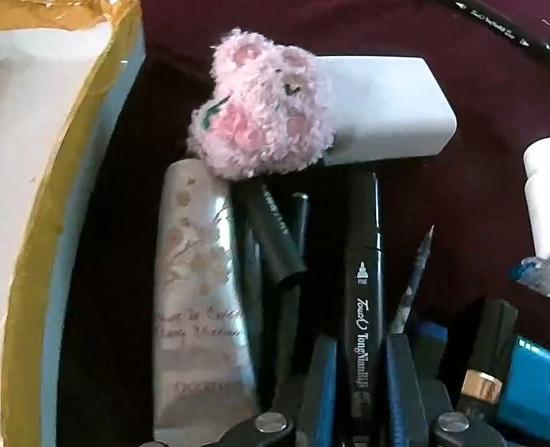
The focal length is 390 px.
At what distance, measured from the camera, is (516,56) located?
0.221m

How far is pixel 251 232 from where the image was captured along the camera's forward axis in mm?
128

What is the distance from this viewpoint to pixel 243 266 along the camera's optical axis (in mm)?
126

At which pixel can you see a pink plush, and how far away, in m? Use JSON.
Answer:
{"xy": [259, 117], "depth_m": 0.121}

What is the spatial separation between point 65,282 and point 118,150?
0.200 ft

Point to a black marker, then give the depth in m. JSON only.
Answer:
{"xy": [362, 290], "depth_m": 0.120}

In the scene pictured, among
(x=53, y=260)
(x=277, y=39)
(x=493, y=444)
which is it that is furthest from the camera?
(x=277, y=39)

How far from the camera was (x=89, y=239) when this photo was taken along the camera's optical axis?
0.138 m

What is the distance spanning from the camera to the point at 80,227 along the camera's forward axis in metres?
0.132

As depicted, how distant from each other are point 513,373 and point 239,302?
10.0 cm

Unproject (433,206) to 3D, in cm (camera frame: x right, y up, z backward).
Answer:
(6.8, 0.8, -15.8)

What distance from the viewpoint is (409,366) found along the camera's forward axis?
0.095 meters

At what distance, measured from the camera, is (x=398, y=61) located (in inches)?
6.23

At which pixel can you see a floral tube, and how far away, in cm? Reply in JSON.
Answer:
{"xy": [198, 290], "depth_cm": 12.0}

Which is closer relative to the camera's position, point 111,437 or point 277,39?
point 111,437

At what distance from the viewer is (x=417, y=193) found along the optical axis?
6.31 inches

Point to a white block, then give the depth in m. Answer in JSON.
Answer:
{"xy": [386, 105], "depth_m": 0.147}

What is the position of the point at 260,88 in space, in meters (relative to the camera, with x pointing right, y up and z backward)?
(-0.006, 0.044, -0.122)

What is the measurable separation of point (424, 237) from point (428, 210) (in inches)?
0.59

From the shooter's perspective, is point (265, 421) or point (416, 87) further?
point (416, 87)
